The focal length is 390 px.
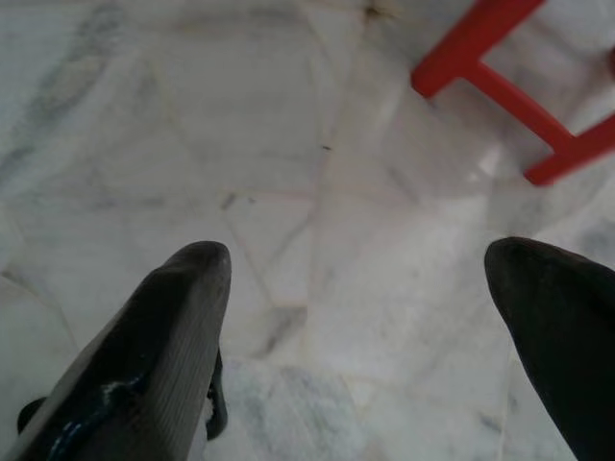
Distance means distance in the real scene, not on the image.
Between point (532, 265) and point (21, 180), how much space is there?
2.553ft

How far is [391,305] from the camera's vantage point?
0.705 m

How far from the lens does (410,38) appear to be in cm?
81.7

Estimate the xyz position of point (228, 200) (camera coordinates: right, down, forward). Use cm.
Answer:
(-13.6, -5.1, 68.6)

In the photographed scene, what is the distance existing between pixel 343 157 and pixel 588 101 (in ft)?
1.851

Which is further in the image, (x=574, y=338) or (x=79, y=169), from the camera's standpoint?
(x=79, y=169)

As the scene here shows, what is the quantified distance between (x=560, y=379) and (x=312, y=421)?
642 millimetres

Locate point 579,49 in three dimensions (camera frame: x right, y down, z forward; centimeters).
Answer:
(59.5, -39.0, 83.5)

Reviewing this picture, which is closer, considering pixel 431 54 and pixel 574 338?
pixel 574 338

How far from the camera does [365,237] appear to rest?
71.3 centimetres

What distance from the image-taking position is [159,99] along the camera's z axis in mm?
707

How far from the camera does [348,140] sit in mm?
739

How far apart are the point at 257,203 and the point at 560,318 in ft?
2.083

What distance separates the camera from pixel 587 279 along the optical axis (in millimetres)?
69

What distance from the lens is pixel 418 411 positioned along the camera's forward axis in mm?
683

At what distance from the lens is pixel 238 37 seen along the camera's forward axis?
77.5 cm

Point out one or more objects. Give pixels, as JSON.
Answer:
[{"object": "red stool", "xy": [520, 106]}]
